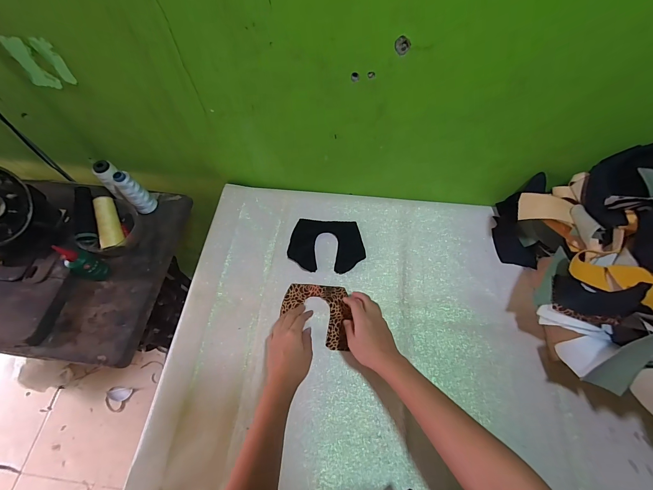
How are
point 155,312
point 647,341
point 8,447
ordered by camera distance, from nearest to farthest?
point 647,341 < point 155,312 < point 8,447

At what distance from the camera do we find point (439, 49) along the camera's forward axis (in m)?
0.404

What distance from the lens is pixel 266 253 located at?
25.52 inches

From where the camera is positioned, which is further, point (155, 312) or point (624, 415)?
point (155, 312)

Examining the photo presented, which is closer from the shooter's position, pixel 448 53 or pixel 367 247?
pixel 448 53

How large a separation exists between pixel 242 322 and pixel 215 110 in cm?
39.9

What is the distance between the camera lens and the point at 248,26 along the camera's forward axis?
413 mm

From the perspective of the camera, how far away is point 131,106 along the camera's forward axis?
1.868 ft

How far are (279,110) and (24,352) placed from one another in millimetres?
663

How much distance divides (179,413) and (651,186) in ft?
2.679

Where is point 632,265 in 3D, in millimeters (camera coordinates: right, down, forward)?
(469, 31, 462)

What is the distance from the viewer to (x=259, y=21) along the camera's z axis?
40.6 centimetres

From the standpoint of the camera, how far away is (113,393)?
1203mm

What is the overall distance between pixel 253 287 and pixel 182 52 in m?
0.416

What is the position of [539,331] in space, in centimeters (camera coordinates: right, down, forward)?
(39.6, 16.2, 56.2)

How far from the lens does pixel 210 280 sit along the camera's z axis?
24.15 inches

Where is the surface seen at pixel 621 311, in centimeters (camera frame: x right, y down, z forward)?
(41.4, 9.3, 42.2)

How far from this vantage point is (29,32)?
0.463 m

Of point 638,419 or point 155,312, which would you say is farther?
point 155,312

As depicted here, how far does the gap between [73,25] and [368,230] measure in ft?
1.958

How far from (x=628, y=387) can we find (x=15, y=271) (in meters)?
1.085

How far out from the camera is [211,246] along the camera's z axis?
2.124 feet

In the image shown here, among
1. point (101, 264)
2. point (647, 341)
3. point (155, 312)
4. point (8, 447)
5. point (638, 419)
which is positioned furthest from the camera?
point (8, 447)
